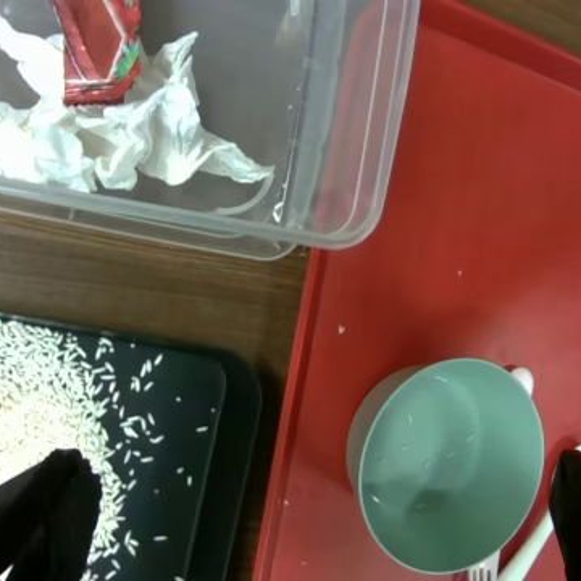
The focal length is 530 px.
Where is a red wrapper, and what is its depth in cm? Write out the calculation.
Location: (96, 41)
Opposite edges: (65, 53), (139, 53)
Span in pixels = 139 - 65 = 74 px
Physical span ≈ 3.0 cm
Depth = focal length · physical span / span in pixels = 530 · 3.0 / 74 = 21.5 cm
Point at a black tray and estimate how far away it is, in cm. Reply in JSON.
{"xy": [181, 422], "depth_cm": 27.6}
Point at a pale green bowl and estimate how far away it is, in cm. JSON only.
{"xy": [452, 470], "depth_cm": 33.3}
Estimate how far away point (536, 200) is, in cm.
35.6
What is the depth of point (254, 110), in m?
0.286
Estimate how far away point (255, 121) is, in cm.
28.6
